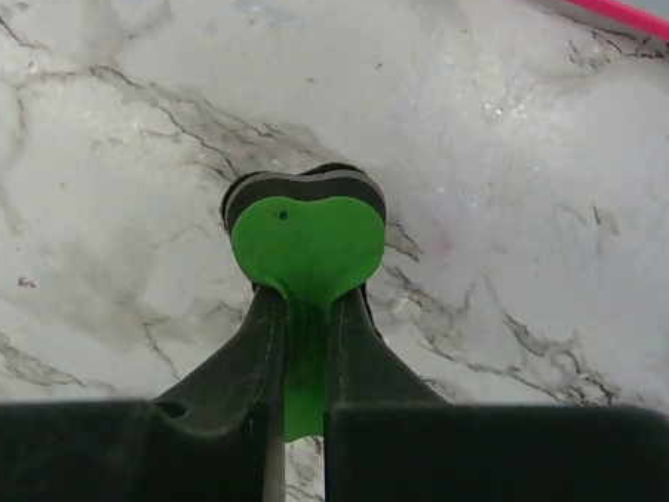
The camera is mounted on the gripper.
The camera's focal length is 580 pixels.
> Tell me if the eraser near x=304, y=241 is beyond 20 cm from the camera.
No
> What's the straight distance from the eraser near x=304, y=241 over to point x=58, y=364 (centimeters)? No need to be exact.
I'd say 16 cm.
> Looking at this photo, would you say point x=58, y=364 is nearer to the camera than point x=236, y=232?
No
